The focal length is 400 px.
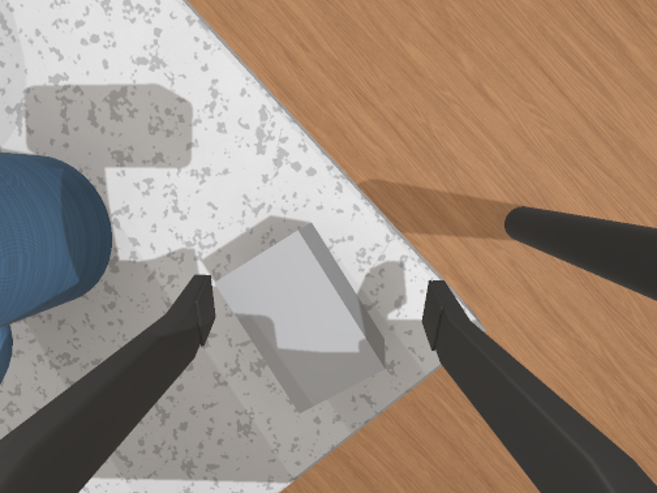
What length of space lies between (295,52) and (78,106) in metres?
0.975

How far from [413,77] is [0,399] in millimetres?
1025

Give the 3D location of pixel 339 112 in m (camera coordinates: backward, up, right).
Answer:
(-1.047, 0.348, 0.029)

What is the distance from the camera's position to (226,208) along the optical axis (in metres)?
0.168

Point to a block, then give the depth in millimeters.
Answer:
[305,318], 142 millimeters

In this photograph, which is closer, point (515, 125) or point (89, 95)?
point (89, 95)

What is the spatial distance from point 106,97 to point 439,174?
959 millimetres

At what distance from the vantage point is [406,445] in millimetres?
1168

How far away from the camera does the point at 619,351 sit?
104.8 centimetres

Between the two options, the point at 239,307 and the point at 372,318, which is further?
the point at 372,318

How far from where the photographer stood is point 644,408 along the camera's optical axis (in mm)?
1063

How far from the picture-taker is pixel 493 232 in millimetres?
1043

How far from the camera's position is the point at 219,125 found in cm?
16.3

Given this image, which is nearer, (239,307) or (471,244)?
(239,307)

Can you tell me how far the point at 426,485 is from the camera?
3.870 ft

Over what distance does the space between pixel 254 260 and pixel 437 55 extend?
1022mm

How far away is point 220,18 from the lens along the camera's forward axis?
1049 millimetres

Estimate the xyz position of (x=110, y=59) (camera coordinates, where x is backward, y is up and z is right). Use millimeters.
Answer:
(-164, 76, -89)
